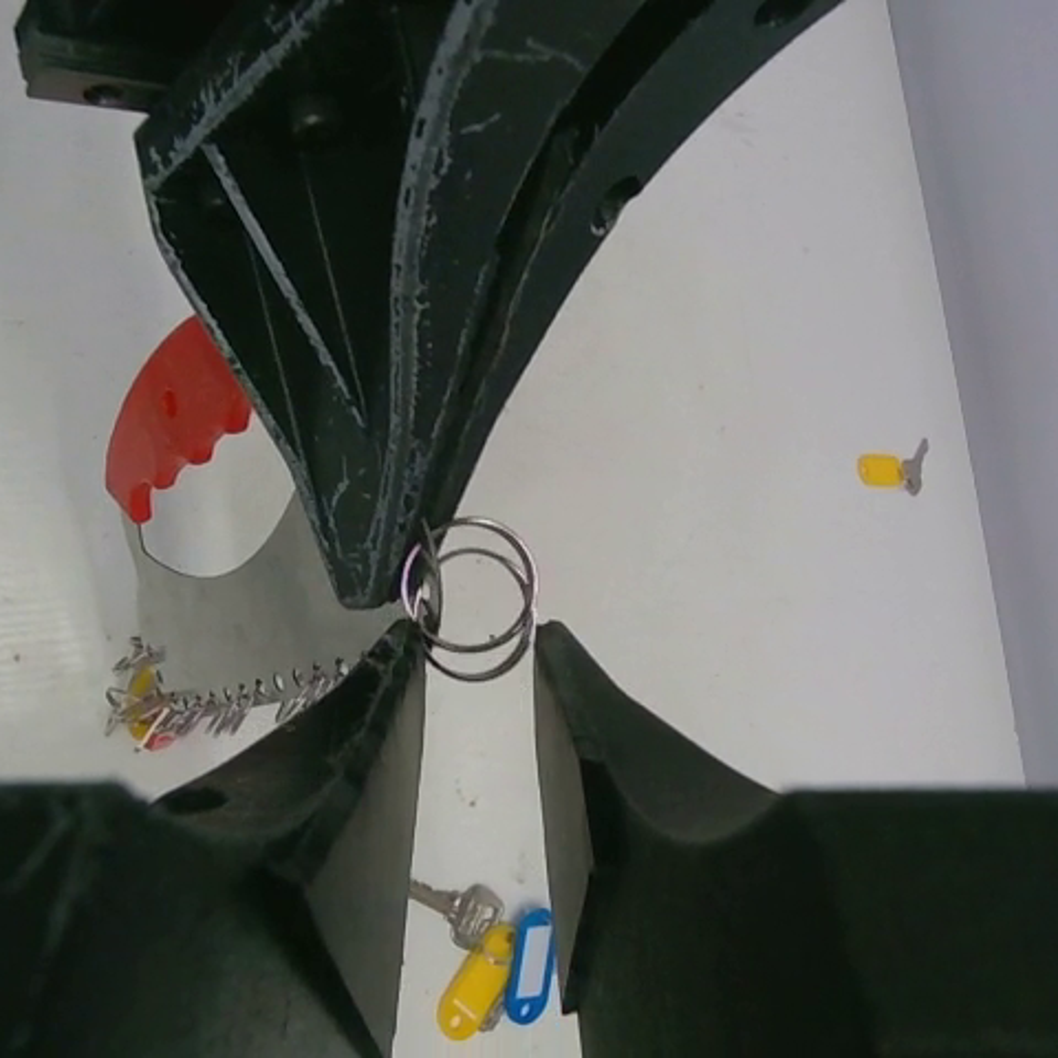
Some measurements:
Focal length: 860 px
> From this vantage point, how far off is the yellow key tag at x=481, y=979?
The depth of the yellow key tag at x=481, y=979 is 35.3 cm.
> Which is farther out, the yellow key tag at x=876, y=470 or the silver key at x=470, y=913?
Between the silver key at x=470, y=913 and the yellow key tag at x=876, y=470, the one that lies farther from the camera is the yellow key tag.
